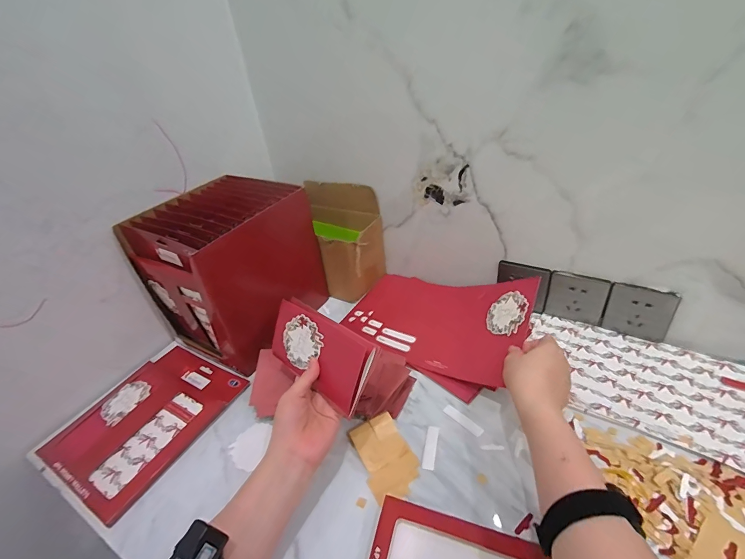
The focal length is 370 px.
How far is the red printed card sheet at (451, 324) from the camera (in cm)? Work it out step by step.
Edges: (357, 302), (526, 337)
Physical size ≈ 28.7 cm
Size in pixels = sqrt((526 - 357)^2 + (337 - 302)^2) = 173 px
Depth = focal length * physical size / size in pixels = 370 * 28.7 / 173 = 61.4 cm
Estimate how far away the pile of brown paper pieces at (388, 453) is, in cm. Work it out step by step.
Edges: (368, 420), (405, 497)
Physical size ≈ 10.8 cm
Size in pixels = sqrt((405 - 368)^2 + (497 - 420)^2) = 85 px
Depth = focal length * physical size / size in pixels = 370 * 10.8 / 85 = 47.0 cm
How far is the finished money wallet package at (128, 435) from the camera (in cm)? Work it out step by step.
Edges: (70, 490), (203, 358)
Physical size ≈ 28.3 cm
Size in pixels = sqrt((203 - 70)^2 + (490 - 358)^2) = 187 px
Depth = focal length * physical size / size in pixels = 370 * 28.3 / 187 = 56.0 cm
